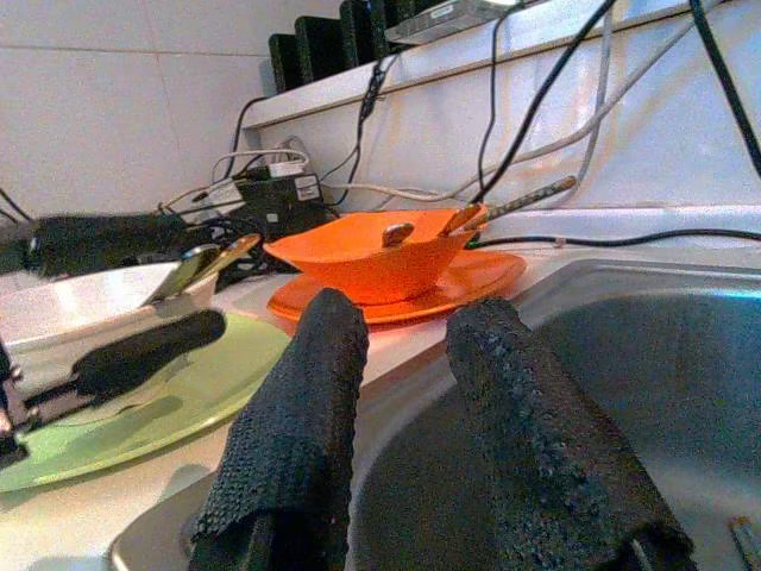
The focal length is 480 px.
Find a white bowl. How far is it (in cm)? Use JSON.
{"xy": [112, 297], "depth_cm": 33.1}
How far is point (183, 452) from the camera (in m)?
0.225
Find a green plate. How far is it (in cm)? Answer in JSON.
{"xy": [209, 383], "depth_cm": 27.3}
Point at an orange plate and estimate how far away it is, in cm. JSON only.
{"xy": [477, 274], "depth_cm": 40.4}
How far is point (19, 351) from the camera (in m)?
0.208
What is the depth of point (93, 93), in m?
0.702
